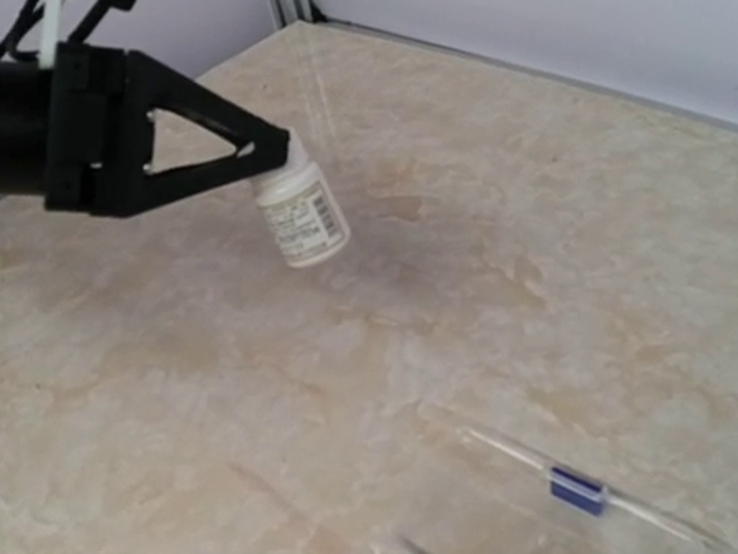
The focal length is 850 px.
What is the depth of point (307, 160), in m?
0.379
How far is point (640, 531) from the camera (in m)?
0.352
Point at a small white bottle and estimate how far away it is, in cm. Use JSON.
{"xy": [301, 208], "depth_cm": 37.6}
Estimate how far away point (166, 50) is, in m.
0.834
